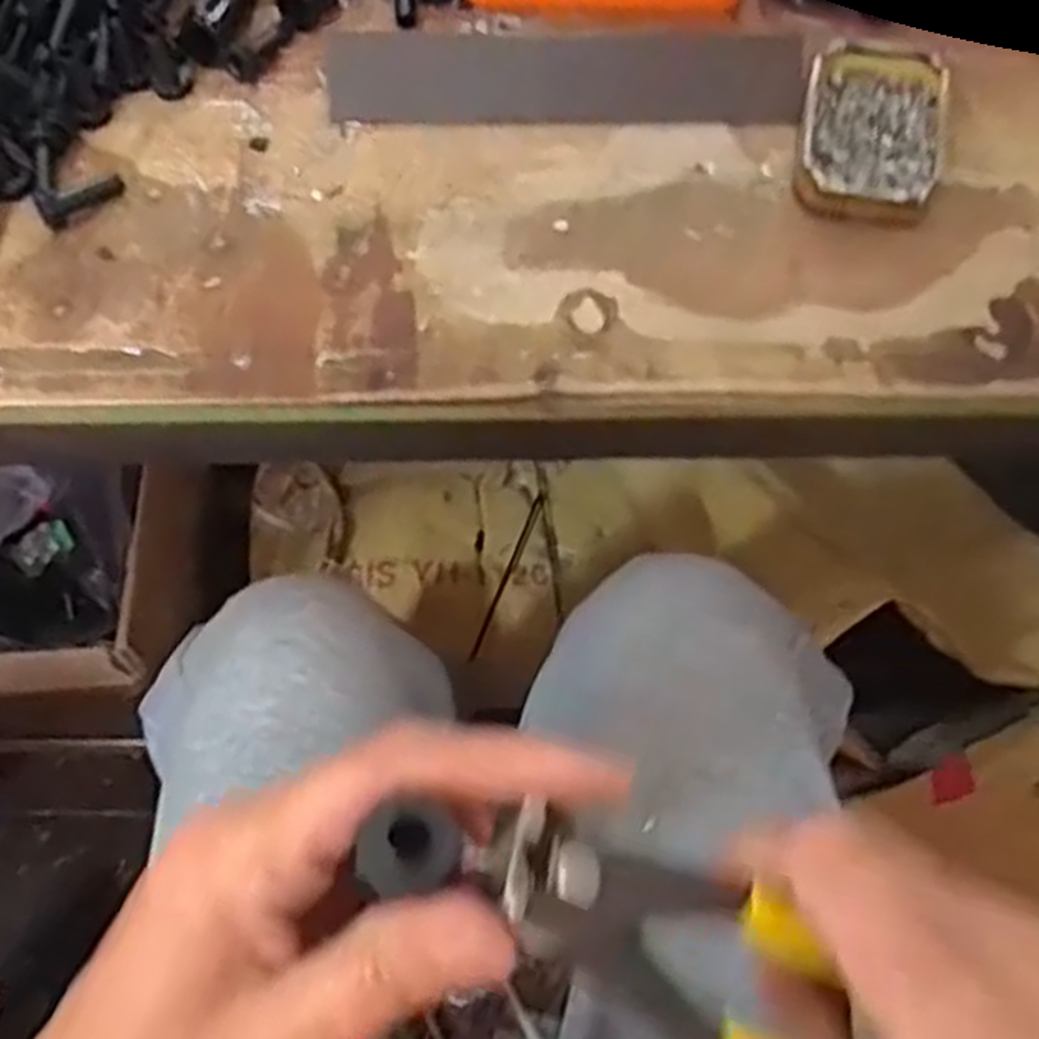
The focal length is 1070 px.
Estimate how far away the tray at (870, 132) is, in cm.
48.5
